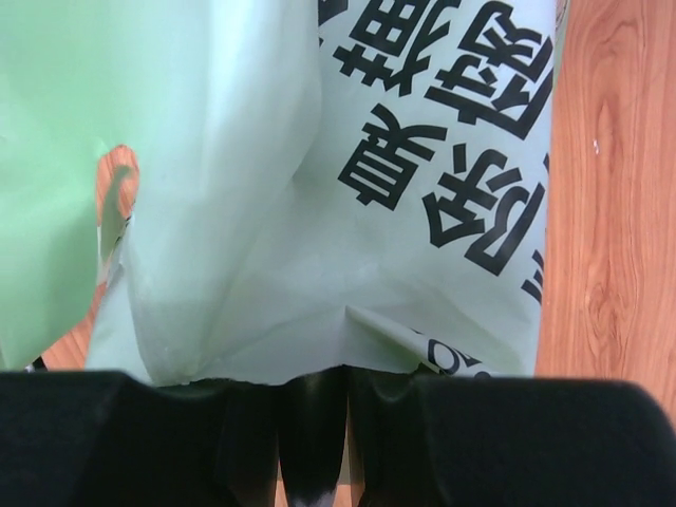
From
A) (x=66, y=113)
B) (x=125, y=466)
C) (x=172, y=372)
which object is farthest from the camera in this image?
(x=66, y=113)

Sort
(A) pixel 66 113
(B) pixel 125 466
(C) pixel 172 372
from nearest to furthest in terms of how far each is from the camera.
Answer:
(B) pixel 125 466, (C) pixel 172 372, (A) pixel 66 113

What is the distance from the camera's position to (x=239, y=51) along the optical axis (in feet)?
0.260

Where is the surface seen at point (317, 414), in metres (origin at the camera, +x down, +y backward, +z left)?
(0.034, -0.086, 0.004)

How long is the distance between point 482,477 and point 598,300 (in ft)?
1.064

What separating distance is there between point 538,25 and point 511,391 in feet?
0.281

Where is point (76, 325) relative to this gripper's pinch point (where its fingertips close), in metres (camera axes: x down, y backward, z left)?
(0.021, -0.073, 0.135)

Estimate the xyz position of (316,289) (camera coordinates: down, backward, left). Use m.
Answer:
(0.007, -0.078, 0.004)

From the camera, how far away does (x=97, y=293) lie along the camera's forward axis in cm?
21.0

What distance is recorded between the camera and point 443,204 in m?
0.084

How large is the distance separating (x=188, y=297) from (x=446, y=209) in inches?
2.08

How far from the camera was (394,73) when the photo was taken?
3.75 inches

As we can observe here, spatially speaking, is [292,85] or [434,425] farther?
[292,85]

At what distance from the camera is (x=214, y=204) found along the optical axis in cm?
7.8

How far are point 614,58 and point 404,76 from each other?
0.229m

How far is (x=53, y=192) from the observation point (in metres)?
0.201

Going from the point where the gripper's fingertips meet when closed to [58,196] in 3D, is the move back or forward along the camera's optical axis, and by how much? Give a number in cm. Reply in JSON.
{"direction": "forward", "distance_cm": 5.3}

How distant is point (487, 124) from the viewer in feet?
0.284

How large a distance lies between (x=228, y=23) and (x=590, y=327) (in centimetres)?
32.5

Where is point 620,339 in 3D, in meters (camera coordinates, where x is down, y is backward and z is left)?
(0.068, -0.313, -0.220)

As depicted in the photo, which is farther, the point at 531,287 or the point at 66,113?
the point at 66,113

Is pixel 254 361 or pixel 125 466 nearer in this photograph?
pixel 125 466

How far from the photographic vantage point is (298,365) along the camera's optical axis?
0.249ft

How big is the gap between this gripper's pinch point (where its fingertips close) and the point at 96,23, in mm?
159

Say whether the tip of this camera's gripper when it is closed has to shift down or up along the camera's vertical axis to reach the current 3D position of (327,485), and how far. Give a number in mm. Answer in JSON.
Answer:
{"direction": "down", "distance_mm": 32}

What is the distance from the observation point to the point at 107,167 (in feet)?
0.668
